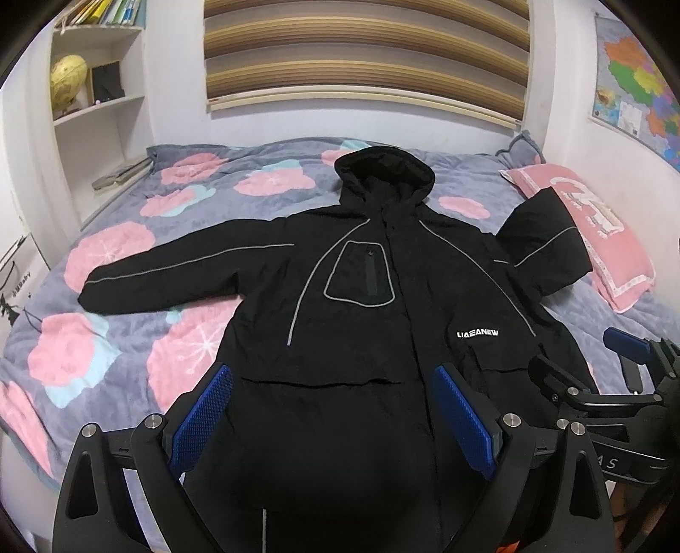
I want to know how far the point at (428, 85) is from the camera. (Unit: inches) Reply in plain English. Around 29.4 in.
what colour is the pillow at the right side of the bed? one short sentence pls The pillow is pink.
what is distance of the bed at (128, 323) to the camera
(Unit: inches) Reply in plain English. Around 13.1 in.
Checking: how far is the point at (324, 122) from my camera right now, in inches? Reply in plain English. Estimated at 35.1 in.
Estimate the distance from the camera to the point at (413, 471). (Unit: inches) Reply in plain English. 7.9 in.
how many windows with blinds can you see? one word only One
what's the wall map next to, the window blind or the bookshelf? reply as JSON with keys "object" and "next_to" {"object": "wall map", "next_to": "window blind"}
